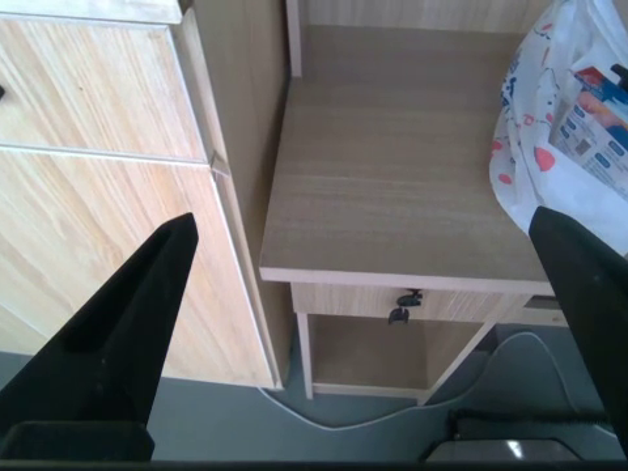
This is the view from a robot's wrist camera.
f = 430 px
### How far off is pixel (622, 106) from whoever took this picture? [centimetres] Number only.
39.9

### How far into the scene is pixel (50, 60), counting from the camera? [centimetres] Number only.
32.3

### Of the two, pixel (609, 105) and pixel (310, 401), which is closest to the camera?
pixel (609, 105)

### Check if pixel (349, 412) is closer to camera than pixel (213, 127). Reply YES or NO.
NO

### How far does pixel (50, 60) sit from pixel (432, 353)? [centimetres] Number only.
84.7

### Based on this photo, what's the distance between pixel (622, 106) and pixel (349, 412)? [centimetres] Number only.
86.8

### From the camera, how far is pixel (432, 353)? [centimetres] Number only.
93.4

